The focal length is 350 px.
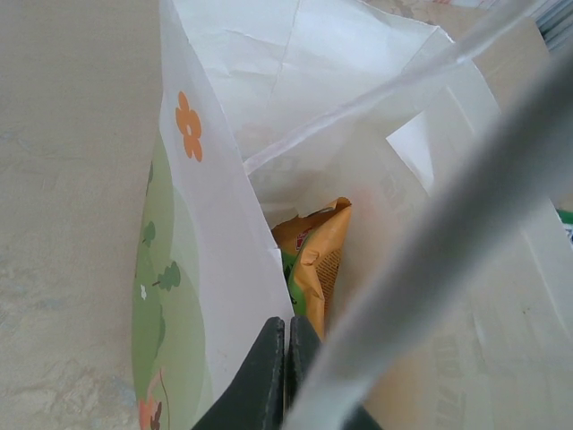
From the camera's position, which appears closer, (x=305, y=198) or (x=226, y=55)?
(x=226, y=55)

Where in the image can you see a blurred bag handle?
[448,224]

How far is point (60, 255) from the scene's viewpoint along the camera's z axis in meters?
0.30

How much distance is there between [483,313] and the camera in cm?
15.3

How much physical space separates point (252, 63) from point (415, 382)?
18.4 cm

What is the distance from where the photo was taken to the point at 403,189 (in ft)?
0.62

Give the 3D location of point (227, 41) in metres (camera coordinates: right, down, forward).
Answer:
(-0.025, -0.077, 0.157)

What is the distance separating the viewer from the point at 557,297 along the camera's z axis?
127mm

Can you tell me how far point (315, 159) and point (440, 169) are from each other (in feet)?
0.27

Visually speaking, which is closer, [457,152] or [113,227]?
[457,152]

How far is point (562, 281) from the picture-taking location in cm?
12.6

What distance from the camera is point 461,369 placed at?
16.1 centimetres

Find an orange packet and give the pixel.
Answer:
(318,260)

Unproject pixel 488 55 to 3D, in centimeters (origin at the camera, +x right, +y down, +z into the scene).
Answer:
(35.7, -27.3, 59.9)

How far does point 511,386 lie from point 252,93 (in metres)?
0.18

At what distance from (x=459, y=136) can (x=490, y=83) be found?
53.6cm

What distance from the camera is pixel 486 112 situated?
139mm

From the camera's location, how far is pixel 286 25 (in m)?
0.15

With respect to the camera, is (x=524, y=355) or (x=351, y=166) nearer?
(x=524, y=355)
